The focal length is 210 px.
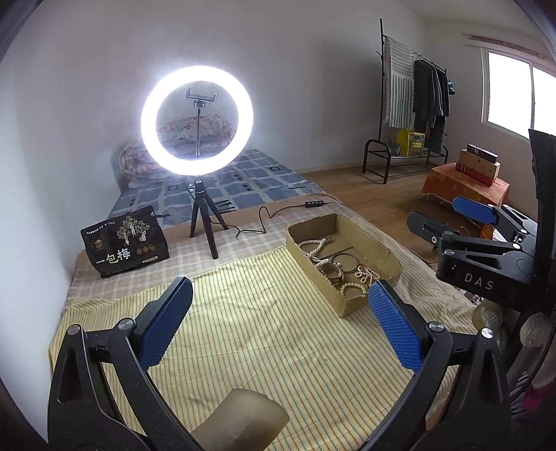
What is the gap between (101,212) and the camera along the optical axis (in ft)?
2.43

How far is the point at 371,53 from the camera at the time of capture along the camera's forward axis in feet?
5.45

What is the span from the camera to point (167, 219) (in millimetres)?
724

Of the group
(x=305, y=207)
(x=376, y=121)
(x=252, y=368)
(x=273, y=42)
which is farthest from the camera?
(x=376, y=121)

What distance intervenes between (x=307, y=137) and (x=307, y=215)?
1439 mm

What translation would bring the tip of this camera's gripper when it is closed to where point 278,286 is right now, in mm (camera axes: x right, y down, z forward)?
(-1, 111, 316)

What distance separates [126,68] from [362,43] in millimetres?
2244

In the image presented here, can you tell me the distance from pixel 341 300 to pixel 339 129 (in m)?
2.03

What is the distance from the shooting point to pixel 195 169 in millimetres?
474

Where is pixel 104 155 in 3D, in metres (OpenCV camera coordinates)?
(-0.906, -0.328, 0.800)

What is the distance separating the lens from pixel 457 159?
2134 mm

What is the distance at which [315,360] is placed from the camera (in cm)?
29.7

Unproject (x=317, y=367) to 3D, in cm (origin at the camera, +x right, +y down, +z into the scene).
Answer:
(6.4, 24.4, 28.5)

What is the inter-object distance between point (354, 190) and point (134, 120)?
185.6 cm

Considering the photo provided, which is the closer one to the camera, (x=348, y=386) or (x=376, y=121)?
(x=348, y=386)

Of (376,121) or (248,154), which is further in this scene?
(376,121)

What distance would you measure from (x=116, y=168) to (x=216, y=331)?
1120mm

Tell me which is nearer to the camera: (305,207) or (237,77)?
(305,207)

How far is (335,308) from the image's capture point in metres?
0.38

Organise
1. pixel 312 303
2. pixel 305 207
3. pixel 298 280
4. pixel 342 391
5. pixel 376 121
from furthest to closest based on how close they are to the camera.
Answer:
pixel 376 121, pixel 305 207, pixel 298 280, pixel 312 303, pixel 342 391

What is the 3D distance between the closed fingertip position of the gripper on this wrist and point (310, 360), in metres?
0.27

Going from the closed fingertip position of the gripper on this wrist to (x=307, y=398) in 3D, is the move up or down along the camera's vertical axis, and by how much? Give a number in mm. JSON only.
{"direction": "down", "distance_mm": 238}

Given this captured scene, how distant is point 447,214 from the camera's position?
132.4 centimetres

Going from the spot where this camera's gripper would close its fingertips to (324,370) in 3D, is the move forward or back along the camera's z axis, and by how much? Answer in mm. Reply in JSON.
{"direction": "forward", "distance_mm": 148}

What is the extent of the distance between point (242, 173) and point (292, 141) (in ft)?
3.02

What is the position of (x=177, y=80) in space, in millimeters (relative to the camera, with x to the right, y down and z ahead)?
(-211, -288, 339)

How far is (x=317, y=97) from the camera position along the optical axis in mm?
1750
